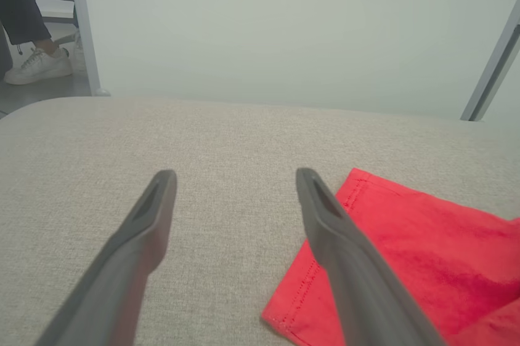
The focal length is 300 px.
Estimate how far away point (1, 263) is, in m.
0.207
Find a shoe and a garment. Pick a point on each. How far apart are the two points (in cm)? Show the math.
Shoe: pixel (42, 66), depth ~ 145.1 cm
Garment: pixel (511, 281), depth ~ 19.2 cm
Offset across the image ~ 125.7 cm
Depth offset = 145.1 - 19.2 = 125.9 cm
Distance = sqrt(offset across the image**2 + depth offset**2) = sqrt(125.7**2 + 125.9**2) = 177.9 cm
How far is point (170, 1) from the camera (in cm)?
67.0
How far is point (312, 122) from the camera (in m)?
0.419
